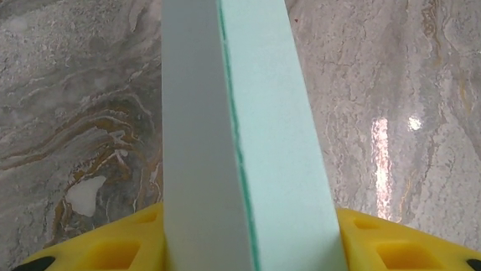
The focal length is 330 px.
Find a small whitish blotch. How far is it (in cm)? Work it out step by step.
Pixel: (87, 195)
Opposite edges: (77, 212), (88, 179)
Span in the image = sqrt((88 - 77)^2 + (212 - 179)^2) = 35 px
Physical span ≈ 1.8 cm
Distance = focal length * physical span / span in the image = 330 * 1.8 / 35 = 17.0 cm
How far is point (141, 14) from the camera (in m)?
0.230
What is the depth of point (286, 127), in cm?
8.4
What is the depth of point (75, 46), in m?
0.214
